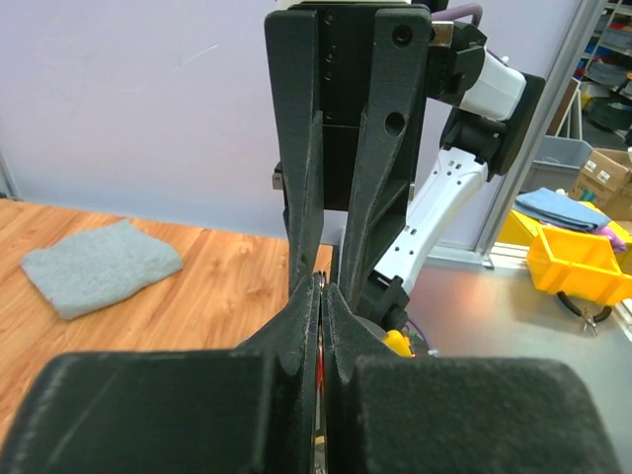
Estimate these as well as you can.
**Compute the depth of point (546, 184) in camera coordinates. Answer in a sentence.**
The estimated depth of point (546, 184) from the camera is 75.7 inches.

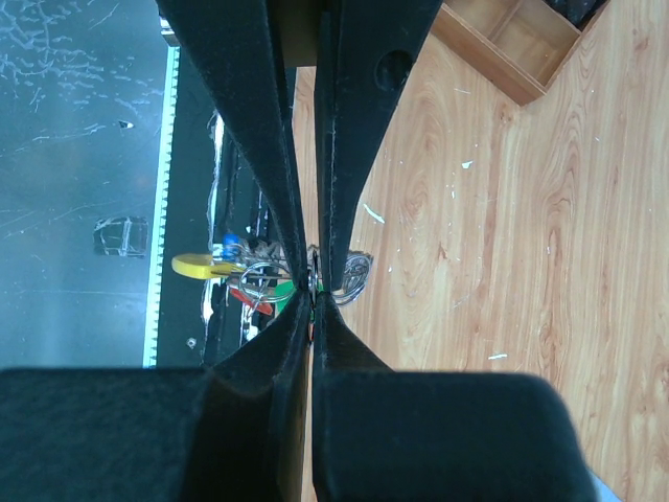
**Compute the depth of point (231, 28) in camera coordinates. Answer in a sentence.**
The estimated depth of point (231, 28) from the camera is 2.9 inches.

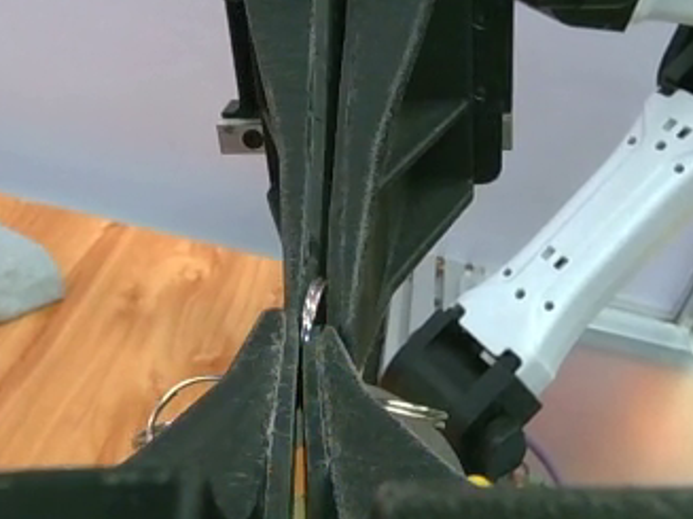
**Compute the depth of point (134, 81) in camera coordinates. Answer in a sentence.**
The estimated depth of point (134, 81) from the camera is 30.4 inches.

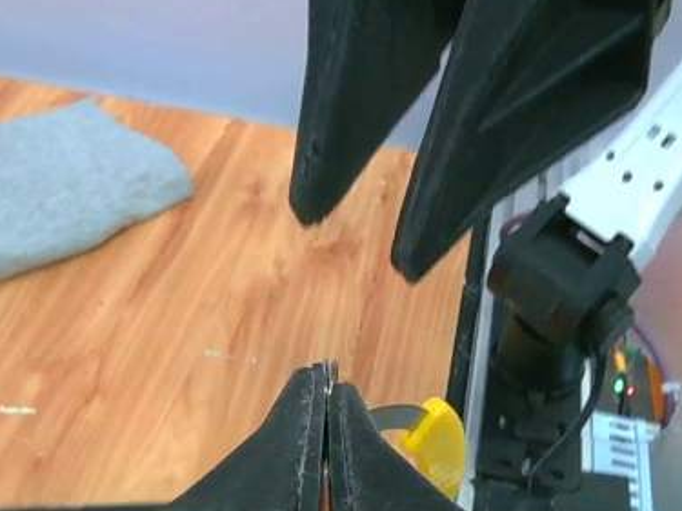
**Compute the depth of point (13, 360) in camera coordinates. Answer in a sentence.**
The estimated depth of point (13, 360) from the camera is 20.4 inches.

